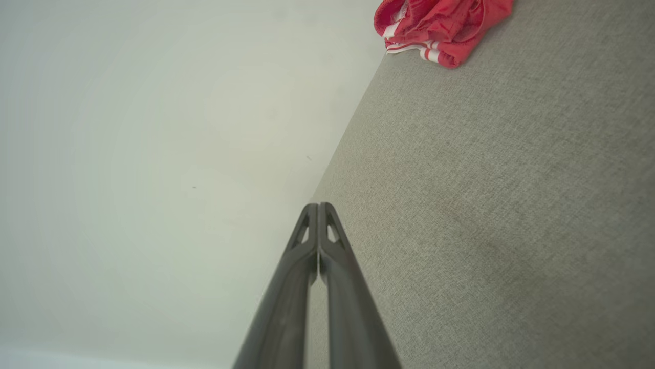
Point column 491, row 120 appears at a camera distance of 17.7 cm.
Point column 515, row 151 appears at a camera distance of 15.5 cm.
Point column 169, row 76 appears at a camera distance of 51.9 cm.
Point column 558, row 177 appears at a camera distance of 13.0 cm.
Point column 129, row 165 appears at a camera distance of 52.8 cm.
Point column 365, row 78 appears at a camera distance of 57.4 cm.
